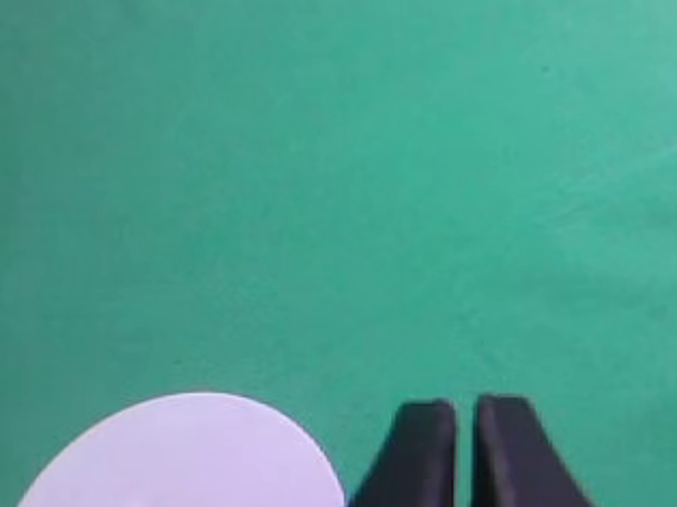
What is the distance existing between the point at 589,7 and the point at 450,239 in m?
0.121

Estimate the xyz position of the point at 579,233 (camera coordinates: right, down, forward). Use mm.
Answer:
(88, -7, 379)

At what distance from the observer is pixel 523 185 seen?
398 mm

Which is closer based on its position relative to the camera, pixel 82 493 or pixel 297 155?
pixel 82 493

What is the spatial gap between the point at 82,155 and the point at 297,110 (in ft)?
0.330

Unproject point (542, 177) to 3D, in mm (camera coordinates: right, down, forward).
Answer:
(78, -29, 397)

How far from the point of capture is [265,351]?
1.312 ft

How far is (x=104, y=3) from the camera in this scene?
53.2cm

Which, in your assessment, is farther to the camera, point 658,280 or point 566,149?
point 566,149

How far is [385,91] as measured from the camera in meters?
0.445

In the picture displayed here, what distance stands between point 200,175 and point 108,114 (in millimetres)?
66

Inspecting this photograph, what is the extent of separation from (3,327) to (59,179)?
72 mm

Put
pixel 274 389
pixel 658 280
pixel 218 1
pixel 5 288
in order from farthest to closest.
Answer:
pixel 218 1, pixel 5 288, pixel 274 389, pixel 658 280

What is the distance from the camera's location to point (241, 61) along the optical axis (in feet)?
1.579

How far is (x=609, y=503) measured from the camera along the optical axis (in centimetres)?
32.9

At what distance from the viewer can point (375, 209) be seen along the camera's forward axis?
16.37 inches

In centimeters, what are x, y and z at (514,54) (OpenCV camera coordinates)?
(7.3, -8.3, 43.1)

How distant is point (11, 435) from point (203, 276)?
0.091m

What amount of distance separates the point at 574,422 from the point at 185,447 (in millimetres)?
135

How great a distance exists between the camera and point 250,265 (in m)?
0.422

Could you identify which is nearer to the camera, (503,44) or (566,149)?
(566,149)

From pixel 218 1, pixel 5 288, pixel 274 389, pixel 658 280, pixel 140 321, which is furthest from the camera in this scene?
pixel 218 1

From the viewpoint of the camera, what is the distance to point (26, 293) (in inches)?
17.79
